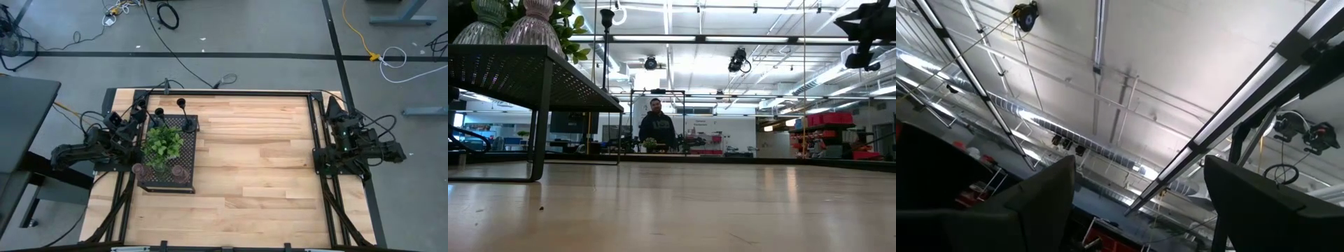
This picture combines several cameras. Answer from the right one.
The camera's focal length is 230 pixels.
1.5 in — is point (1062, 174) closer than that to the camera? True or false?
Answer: false
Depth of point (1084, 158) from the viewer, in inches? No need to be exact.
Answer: 135 in
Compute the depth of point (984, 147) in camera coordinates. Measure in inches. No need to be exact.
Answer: 163 in
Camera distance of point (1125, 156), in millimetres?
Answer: 2876 mm
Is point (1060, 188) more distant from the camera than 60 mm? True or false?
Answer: true
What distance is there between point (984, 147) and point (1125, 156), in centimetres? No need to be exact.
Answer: 288 cm
